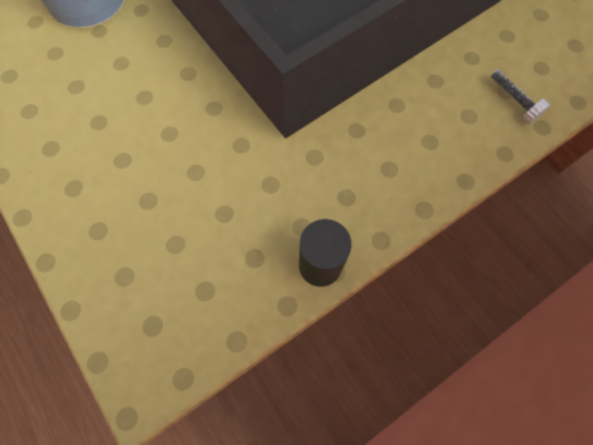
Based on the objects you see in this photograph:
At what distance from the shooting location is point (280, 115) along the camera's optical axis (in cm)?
30.4

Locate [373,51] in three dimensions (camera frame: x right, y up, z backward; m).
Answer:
(0.054, 0.120, -0.302)

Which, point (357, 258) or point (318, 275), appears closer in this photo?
point (318, 275)

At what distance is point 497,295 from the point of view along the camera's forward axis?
110.9 centimetres

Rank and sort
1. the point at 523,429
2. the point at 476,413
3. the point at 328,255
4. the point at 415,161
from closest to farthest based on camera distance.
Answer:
the point at 328,255, the point at 415,161, the point at 523,429, the point at 476,413

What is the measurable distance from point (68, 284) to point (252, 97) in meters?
0.19

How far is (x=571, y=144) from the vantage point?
1.13 m

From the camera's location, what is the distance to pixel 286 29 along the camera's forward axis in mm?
357

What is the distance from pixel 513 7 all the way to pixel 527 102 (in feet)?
0.34

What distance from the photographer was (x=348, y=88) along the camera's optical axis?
32.4cm

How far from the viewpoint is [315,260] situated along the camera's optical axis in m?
0.24

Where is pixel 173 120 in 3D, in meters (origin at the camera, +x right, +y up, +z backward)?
(-0.094, 0.078, -0.331)

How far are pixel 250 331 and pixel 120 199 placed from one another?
0.13m

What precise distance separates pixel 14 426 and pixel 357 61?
115.1 centimetres

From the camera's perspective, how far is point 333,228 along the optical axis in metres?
0.25

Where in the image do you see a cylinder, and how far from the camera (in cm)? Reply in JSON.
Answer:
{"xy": [323, 251], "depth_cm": 24.3}

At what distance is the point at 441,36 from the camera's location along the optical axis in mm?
354

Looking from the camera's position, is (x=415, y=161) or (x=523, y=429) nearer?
(x=415, y=161)
